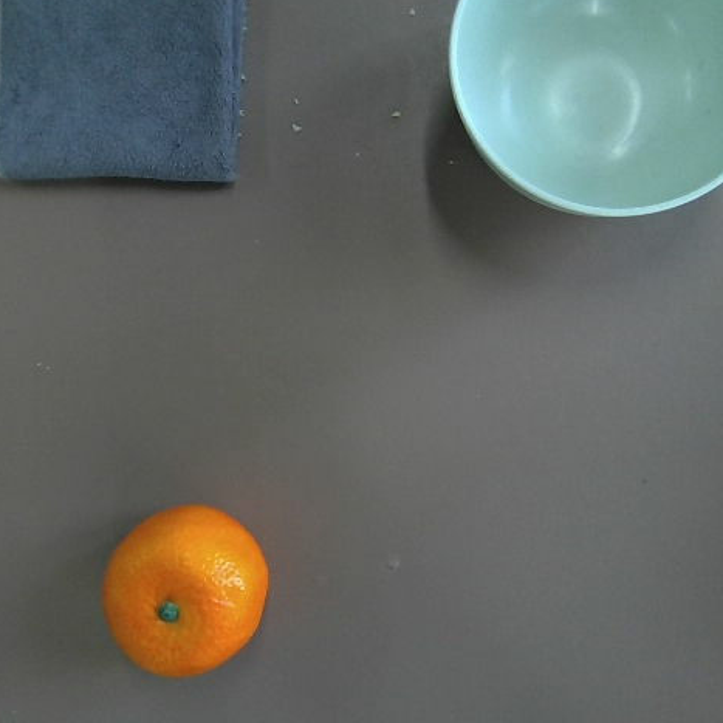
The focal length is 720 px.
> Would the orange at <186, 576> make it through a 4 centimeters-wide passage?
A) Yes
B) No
B
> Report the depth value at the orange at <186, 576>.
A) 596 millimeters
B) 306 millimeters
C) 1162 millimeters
B
